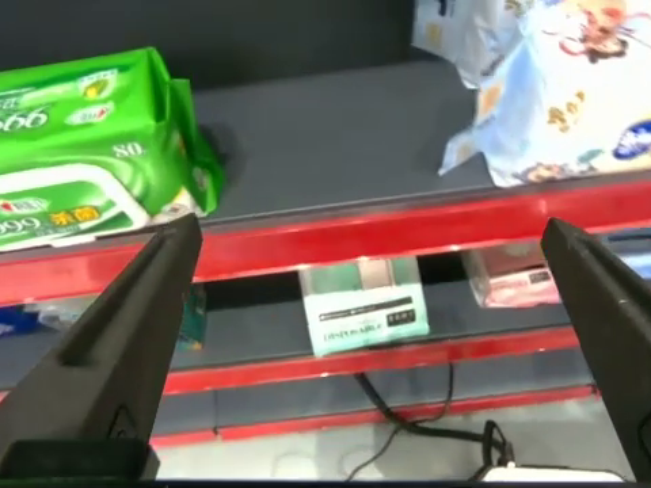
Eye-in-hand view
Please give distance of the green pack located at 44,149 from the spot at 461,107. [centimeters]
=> roughly 28.2 cm
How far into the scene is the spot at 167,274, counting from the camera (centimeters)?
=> roughly 10.9 cm
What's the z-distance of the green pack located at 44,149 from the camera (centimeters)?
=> roughly 23.6 cm
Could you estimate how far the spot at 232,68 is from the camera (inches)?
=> roughly 15.5 in
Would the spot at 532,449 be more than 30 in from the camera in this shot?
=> yes
